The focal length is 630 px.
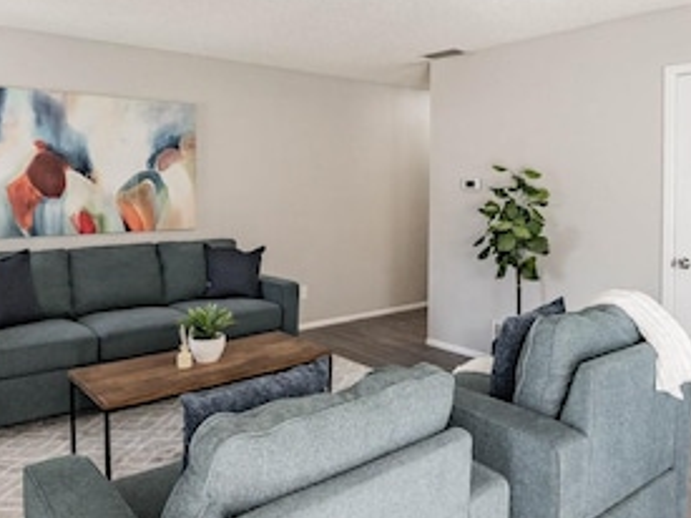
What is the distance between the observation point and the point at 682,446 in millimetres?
2401

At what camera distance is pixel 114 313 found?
4.37m

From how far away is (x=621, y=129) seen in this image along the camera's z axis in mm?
4003

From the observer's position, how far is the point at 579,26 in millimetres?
4144

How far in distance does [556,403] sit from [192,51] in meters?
4.19

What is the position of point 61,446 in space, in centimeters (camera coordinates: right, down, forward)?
(-149, 97, 346)

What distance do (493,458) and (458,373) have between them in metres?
0.75

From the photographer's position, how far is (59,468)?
5.69 feet

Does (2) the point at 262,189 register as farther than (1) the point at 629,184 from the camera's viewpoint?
Yes

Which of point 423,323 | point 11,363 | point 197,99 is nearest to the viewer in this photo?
point 11,363

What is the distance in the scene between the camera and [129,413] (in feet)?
13.0

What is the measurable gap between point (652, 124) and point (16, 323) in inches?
161

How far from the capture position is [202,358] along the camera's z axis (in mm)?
3290

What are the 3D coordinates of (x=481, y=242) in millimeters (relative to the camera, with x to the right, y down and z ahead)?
(1057, -144, 4790)

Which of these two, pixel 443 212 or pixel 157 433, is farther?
pixel 443 212

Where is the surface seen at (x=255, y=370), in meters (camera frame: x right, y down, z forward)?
(-0.45, 0.55, 3.24)

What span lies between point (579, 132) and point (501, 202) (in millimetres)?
771

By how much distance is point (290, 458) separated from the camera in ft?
4.28

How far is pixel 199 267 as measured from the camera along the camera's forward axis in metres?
4.92

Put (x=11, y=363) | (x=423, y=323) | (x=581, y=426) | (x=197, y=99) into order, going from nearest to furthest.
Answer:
(x=581, y=426) < (x=11, y=363) < (x=197, y=99) < (x=423, y=323)

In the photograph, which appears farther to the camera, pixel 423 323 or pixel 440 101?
pixel 423 323

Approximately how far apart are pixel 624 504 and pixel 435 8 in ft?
9.52

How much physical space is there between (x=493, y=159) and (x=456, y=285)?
1.10 m
